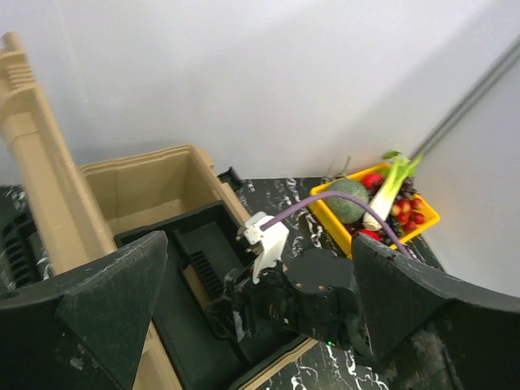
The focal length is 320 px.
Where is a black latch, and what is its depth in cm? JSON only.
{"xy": [230, 176], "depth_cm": 67.8}
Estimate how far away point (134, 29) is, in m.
0.491
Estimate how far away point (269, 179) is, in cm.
92.7
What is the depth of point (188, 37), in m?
0.527
